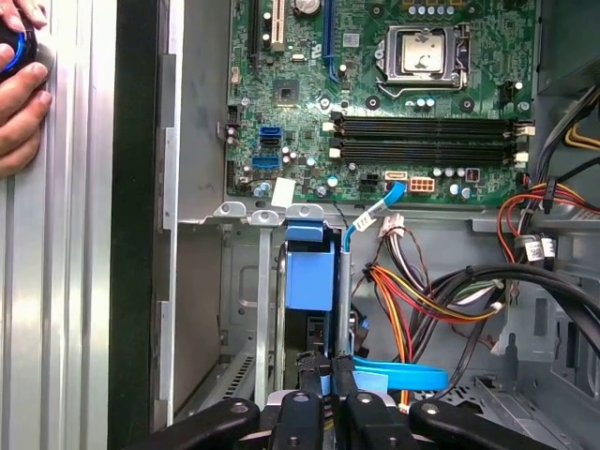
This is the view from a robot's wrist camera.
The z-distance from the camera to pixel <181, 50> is 16.4 centimeters.
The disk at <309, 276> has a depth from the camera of 17.1 centimeters.
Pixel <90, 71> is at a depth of 34.2 centimeters.
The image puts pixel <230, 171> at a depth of 31.3 centimeters.
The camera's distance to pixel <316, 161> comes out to 31.0 centimeters.
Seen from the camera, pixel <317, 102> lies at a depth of 31.0 centimeters.
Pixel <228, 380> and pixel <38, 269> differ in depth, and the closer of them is pixel <228, 380>.
